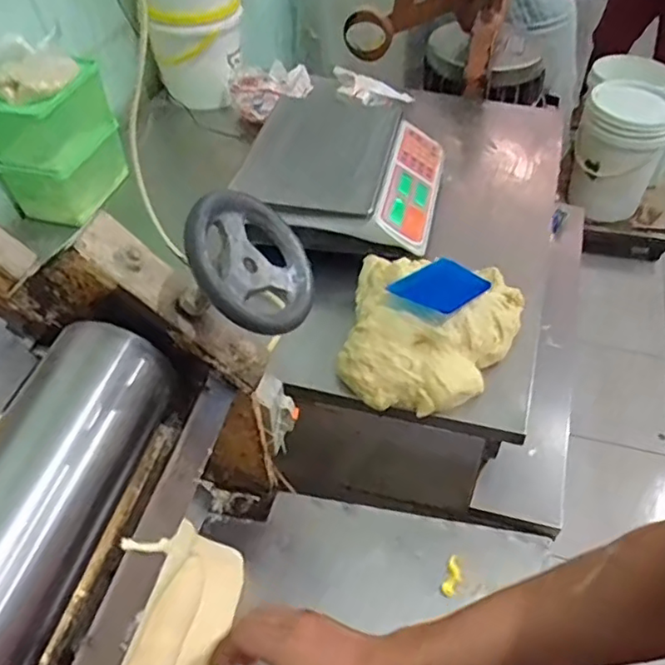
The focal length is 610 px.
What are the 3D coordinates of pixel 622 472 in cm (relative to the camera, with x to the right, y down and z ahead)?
(87.9, 42.3, 173.0)

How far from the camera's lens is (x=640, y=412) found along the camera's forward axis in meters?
1.781

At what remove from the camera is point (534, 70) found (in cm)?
134.6

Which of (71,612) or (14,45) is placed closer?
(71,612)

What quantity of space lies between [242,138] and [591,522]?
1.455 meters

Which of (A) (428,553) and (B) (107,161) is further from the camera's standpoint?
(B) (107,161)

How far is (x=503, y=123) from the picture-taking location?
1.319 meters

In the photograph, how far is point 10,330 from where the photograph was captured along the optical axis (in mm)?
623

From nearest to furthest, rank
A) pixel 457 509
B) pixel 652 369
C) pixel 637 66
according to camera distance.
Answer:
1. pixel 457 509
2. pixel 652 369
3. pixel 637 66

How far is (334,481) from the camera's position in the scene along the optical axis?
0.996m

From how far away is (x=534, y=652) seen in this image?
0.431 meters

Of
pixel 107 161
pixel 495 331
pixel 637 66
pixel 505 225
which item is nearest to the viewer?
pixel 495 331

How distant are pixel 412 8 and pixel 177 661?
1511mm

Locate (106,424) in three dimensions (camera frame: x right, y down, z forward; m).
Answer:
(-0.182, 0.076, 0.510)

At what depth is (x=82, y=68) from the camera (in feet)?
3.370

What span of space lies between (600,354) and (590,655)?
1.619 metres

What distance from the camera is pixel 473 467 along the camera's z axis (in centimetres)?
90.4

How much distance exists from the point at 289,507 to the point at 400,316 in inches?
11.37

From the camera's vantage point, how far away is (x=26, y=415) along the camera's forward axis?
0.521 metres

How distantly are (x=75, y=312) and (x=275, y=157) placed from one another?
1.429ft

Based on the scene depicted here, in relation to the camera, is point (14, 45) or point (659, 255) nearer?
point (14, 45)

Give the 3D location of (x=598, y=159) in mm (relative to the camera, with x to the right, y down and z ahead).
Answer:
(915, -594, 2045)

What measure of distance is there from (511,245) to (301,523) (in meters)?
0.901
